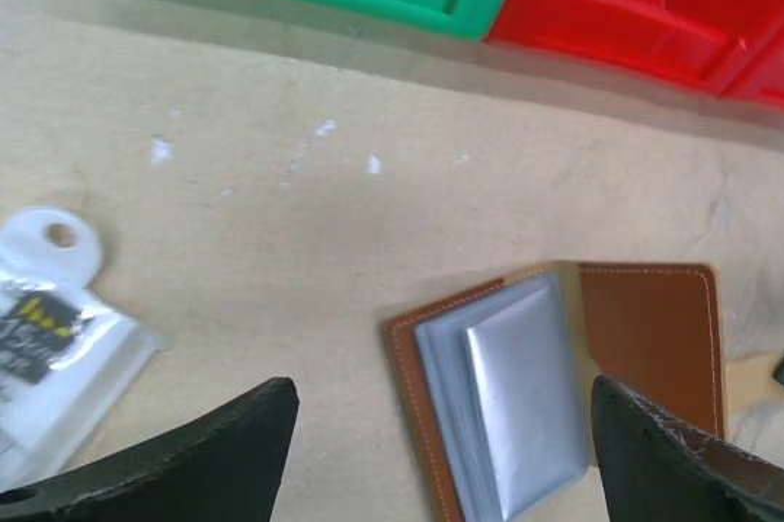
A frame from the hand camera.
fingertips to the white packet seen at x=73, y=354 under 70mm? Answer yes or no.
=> No.
